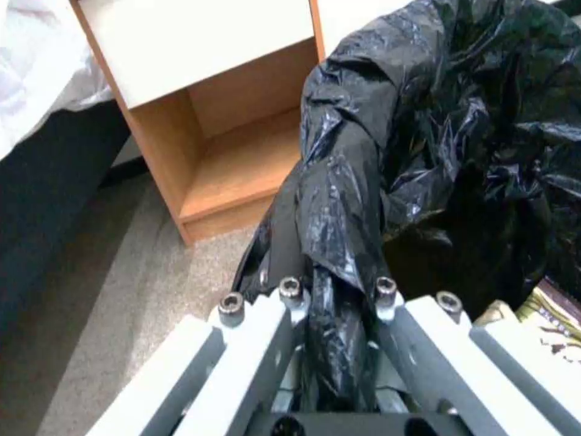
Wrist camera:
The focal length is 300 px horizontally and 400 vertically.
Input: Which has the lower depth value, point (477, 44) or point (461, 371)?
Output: point (461, 371)
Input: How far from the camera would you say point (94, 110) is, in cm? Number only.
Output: 62.1
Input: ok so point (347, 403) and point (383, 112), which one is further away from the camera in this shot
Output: point (383, 112)
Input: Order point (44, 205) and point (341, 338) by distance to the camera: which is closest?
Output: point (341, 338)
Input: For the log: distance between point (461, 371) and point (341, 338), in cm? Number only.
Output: 3.2
